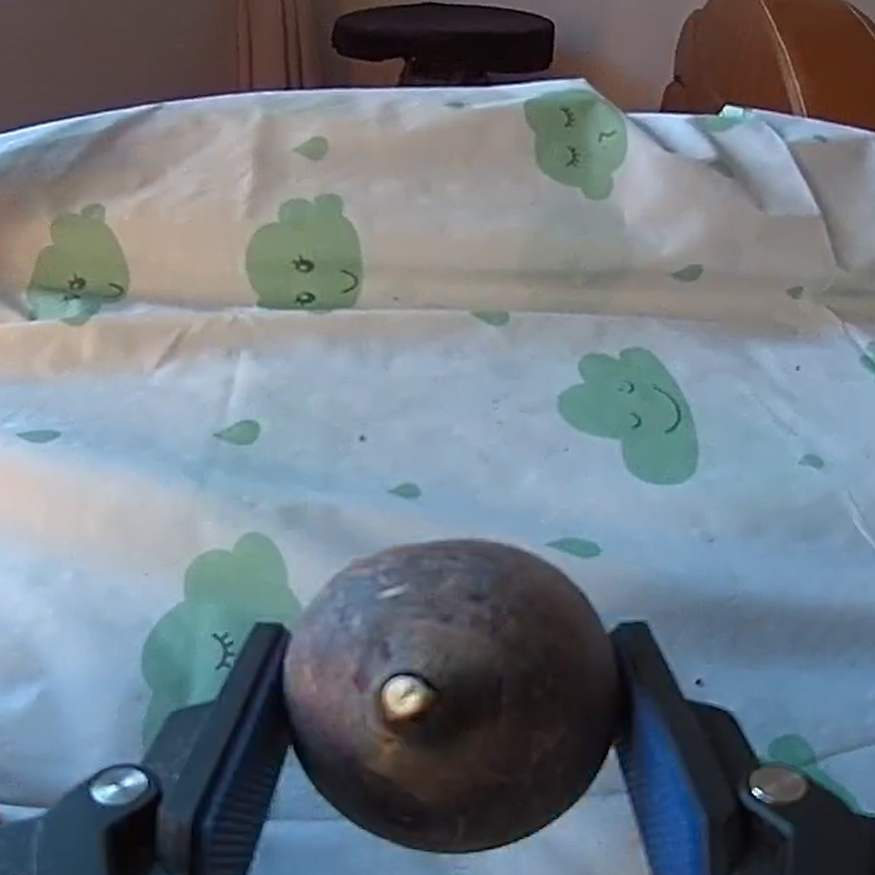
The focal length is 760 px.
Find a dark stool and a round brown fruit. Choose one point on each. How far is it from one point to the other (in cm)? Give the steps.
Dark stool: at (439, 37), depth ≈ 169.0 cm
Round brown fruit: at (452, 710), depth ≈ 8.7 cm
Difference in the image plane ≈ 106.2 cm
Depth difference = 169.0 - 8.7 = 160.3 cm
Straight-line distance = √(difference in the image plane² + depth difference²) = √(106.2² + 160.3²) = 192.3 cm
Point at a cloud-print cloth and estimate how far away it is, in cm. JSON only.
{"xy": [470, 370], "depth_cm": 25.1}
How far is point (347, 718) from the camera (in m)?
0.091
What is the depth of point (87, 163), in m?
0.271
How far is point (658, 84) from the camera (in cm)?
212.5
